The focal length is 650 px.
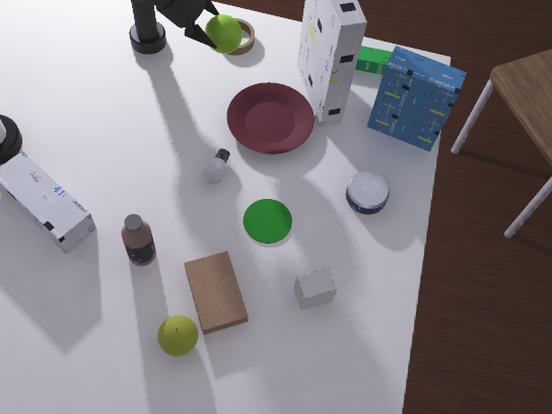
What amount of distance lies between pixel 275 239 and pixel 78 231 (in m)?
0.365

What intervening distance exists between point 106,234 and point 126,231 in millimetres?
135

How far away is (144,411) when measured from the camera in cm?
110.7

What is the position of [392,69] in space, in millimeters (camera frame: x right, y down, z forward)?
(222, -263, 1230)

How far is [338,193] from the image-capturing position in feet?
4.353

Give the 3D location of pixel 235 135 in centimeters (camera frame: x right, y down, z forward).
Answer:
(-8.3, -14.9, 135.2)

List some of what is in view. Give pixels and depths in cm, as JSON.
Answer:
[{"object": "block", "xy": [315, 288], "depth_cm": 115.8}, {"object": "bulb", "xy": [216, 167], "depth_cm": 128.6}, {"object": "box", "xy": [329, 38], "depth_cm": 120.3}]

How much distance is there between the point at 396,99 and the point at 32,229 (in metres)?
0.749

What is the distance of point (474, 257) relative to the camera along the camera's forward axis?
2257 millimetres

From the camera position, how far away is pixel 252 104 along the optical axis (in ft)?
4.626

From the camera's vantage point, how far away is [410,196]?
133.4 cm

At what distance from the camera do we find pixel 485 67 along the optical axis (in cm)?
267.0

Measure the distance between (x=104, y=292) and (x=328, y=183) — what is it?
48.7 cm

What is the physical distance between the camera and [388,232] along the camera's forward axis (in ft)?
4.237

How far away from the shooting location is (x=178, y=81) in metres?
1.434
